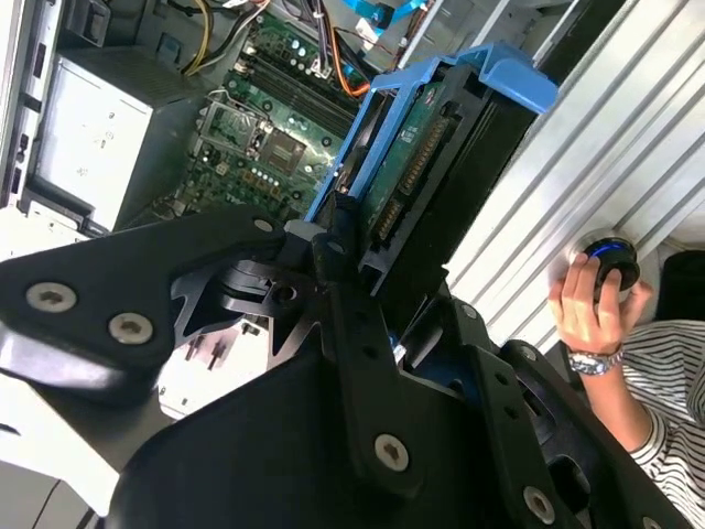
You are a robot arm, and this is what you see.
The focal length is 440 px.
Out of the spot at pixel (94, 106) and the spot at pixel (150, 18), which is closer in?
(A) the spot at pixel (94, 106)
(B) the spot at pixel (150, 18)
A
Report the depth value at the spot at pixel (31, 157).
(A) 371 mm
(B) 753 mm
(C) 183 mm
A
Quick one: the spot at pixel (369, 335) nearer the lens than the spot at pixel (554, 57)?
(A) Yes
(B) No
A
